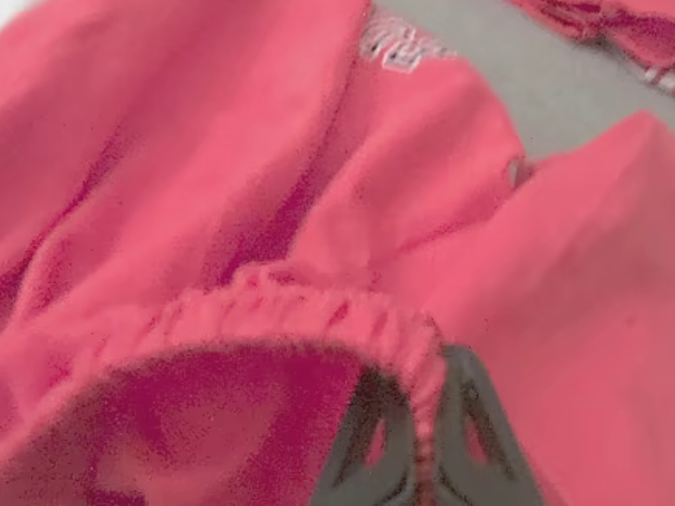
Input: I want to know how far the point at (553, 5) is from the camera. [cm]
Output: Approx. 38.8 cm
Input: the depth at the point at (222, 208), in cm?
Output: Approx. 16.0 cm
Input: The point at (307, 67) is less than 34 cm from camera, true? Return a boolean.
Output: True
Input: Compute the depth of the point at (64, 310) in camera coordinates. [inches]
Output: Approx. 5.3 in
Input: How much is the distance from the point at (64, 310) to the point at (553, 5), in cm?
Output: Approx. 32.9 cm
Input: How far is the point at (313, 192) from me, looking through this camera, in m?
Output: Approx. 0.182 m
